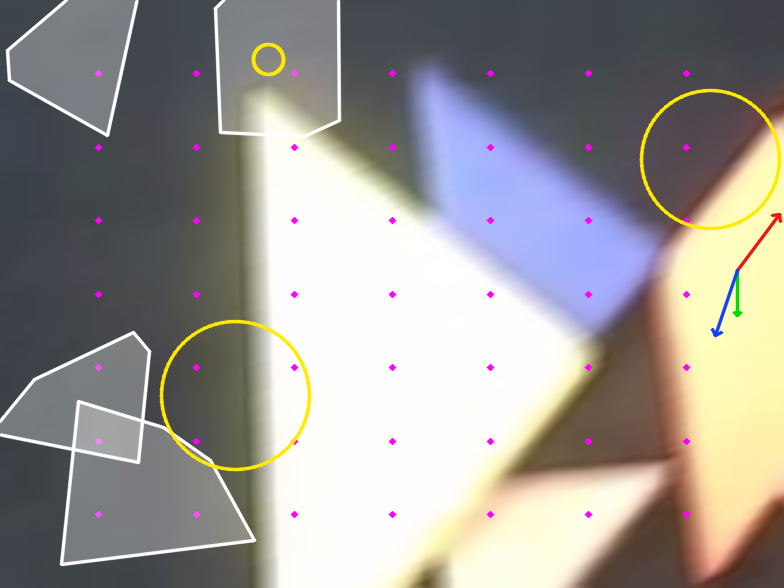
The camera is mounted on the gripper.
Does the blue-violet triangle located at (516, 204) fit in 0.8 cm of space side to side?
No.
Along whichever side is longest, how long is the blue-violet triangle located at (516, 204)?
4.2 cm.
